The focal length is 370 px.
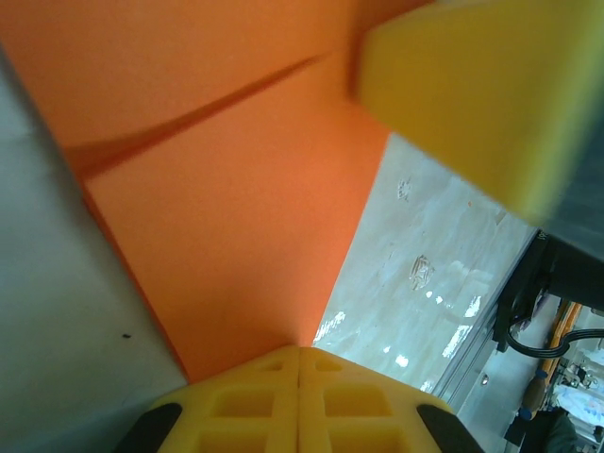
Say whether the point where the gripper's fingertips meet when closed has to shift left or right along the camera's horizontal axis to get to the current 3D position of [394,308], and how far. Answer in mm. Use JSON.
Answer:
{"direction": "right", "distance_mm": 35}

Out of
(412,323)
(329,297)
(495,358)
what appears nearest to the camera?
(329,297)

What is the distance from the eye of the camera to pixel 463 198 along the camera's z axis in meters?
0.153

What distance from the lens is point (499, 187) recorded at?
5.6cm

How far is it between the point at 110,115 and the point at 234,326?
0.148 ft

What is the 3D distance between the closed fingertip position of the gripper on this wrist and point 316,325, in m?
0.011

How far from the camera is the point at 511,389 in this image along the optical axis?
1.748 ft

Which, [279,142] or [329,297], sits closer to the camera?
[279,142]

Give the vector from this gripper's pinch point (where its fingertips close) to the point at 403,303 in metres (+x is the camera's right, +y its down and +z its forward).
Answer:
(0.039, -0.007, 0.044)

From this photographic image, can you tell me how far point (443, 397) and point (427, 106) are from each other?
0.226 meters

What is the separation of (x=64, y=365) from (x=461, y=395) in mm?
288

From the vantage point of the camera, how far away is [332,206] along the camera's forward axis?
3.43 inches

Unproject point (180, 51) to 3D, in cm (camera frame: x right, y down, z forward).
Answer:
(-1.6, -2.5, 5.1)

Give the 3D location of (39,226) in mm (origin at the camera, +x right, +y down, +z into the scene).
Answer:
(-31, 0, 45)

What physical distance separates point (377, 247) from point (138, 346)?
7.2 centimetres

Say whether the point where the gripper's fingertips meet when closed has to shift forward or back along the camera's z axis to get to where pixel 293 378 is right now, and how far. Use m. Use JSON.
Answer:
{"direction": "back", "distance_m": 0.021}

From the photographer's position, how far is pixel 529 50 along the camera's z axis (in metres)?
0.046

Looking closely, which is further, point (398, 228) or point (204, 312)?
point (398, 228)

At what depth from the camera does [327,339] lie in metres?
0.104

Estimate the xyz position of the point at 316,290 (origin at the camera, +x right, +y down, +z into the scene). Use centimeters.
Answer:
(0.5, 1.5, 9.3)

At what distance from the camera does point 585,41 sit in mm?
41

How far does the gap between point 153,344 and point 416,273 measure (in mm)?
103

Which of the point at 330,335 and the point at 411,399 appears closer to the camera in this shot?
the point at 411,399

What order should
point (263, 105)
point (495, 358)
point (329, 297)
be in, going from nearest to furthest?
point (263, 105) < point (329, 297) < point (495, 358)

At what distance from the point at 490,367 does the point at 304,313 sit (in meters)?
0.292

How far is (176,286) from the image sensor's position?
61mm

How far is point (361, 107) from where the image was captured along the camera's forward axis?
0.083 metres
